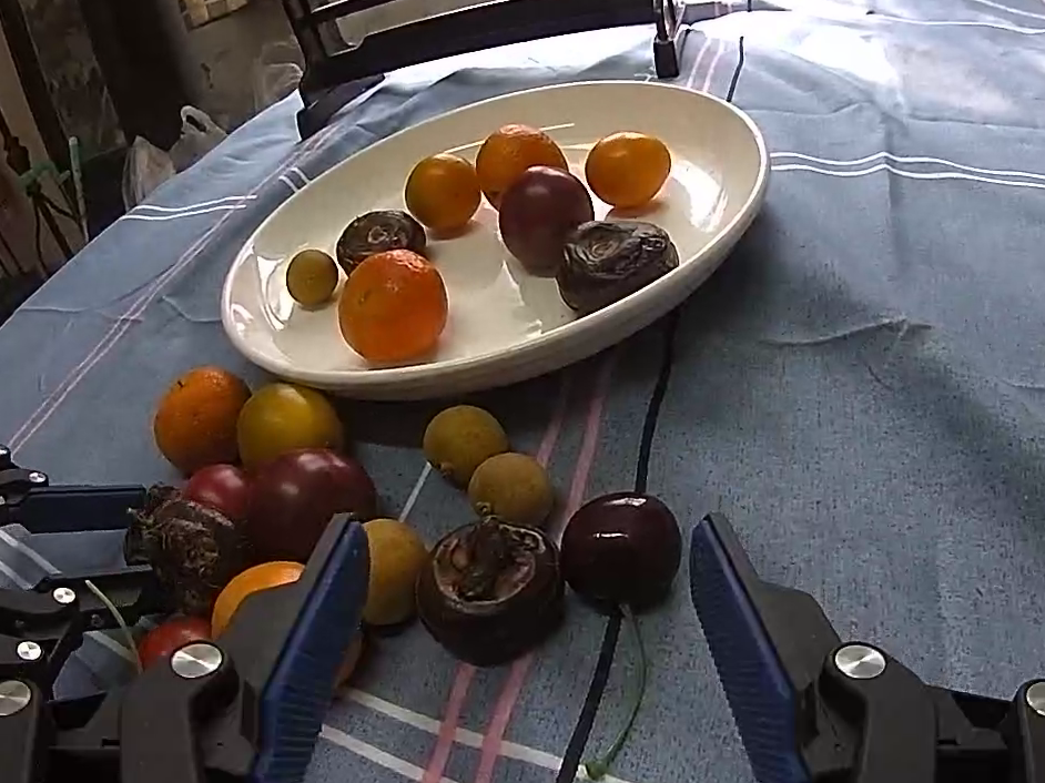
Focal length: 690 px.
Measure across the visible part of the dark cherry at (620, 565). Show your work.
True span ~ 2.9 cm
Edges: (620, 491), (620, 607)
Span in the image = 607 - 491 = 116 px
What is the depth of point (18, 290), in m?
2.375
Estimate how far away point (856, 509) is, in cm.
16.5
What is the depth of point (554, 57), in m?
0.587
